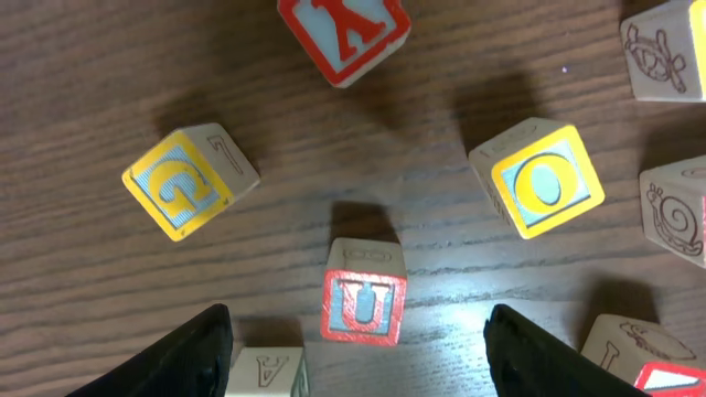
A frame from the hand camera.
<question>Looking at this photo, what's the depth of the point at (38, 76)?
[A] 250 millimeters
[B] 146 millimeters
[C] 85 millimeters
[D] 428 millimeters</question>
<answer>B</answer>
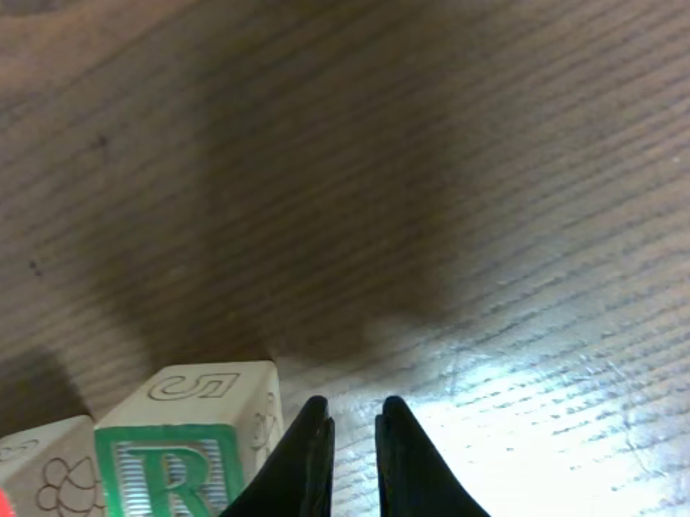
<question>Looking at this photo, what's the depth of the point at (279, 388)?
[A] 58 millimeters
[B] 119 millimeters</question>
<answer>B</answer>
